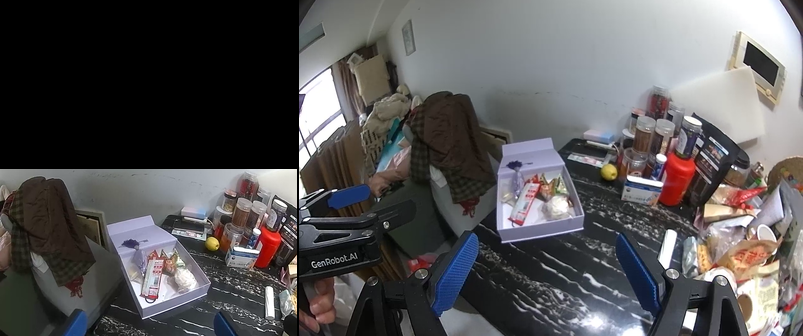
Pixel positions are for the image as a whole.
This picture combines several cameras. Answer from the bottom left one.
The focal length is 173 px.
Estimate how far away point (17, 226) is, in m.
0.643
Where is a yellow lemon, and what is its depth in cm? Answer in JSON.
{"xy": [211, 242], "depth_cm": 63.5}
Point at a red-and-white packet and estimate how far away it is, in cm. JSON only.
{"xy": [153, 279], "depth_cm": 52.3}
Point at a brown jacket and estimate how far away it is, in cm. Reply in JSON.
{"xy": [51, 219], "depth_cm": 80.0}
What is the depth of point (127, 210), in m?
0.968
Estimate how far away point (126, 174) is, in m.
0.809
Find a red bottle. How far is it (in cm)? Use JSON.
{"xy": [268, 247], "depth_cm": 52.5}
